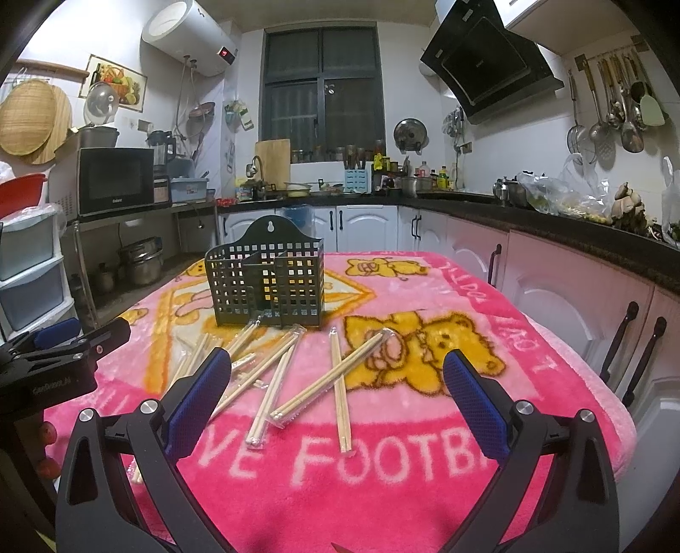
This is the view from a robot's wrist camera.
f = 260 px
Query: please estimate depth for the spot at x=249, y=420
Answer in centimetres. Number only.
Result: 20.9
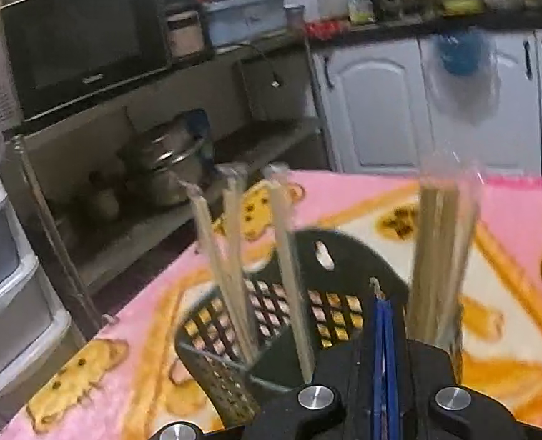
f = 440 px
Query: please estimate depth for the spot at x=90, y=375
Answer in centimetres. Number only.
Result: 46.0
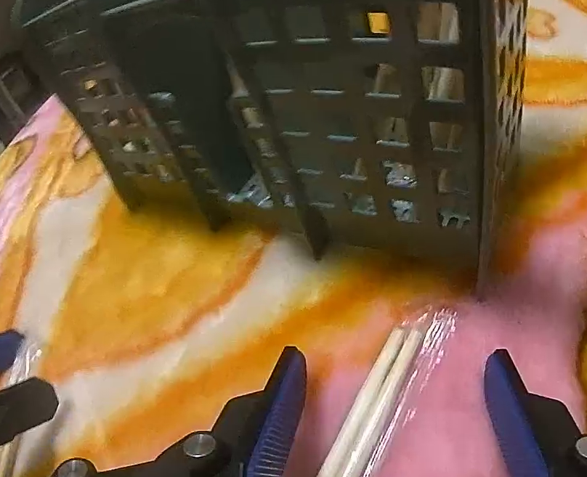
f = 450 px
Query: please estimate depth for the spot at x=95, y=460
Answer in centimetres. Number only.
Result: 13.9
